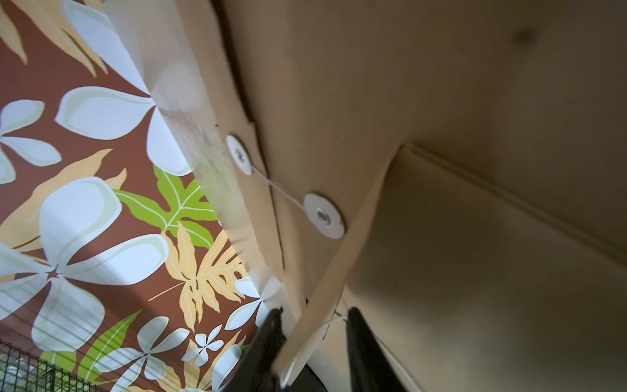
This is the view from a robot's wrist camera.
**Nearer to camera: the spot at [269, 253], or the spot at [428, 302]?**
The spot at [428, 302].

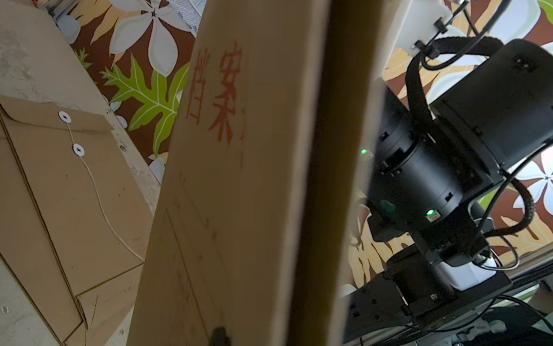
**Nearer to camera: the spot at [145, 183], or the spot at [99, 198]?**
The spot at [99, 198].

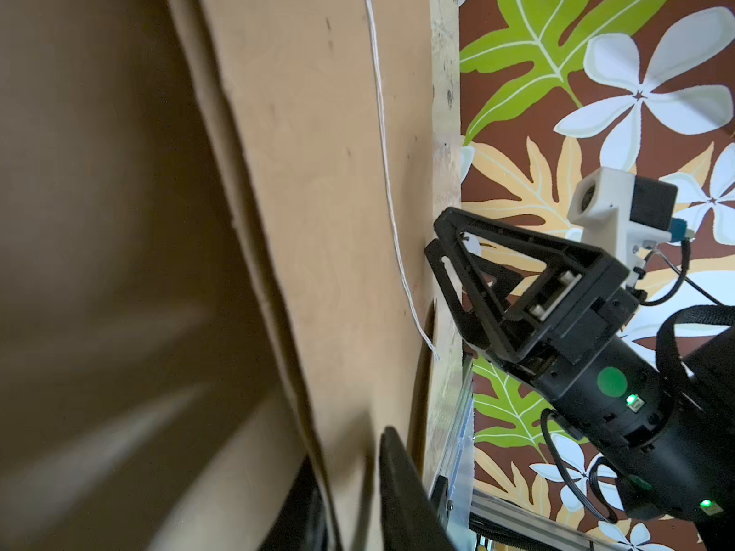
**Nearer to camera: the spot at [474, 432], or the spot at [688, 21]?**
The spot at [688, 21].

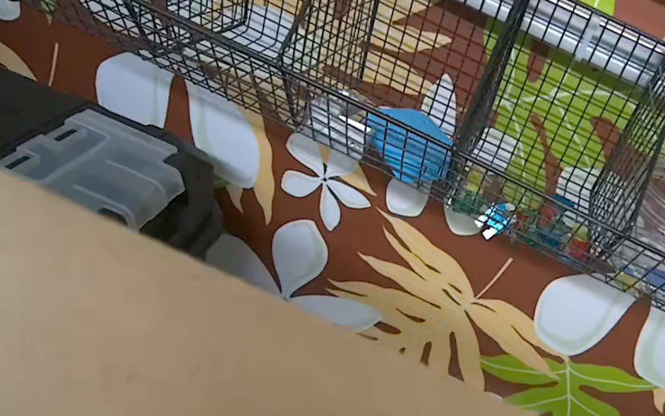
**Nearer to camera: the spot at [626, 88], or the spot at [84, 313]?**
The spot at [84, 313].

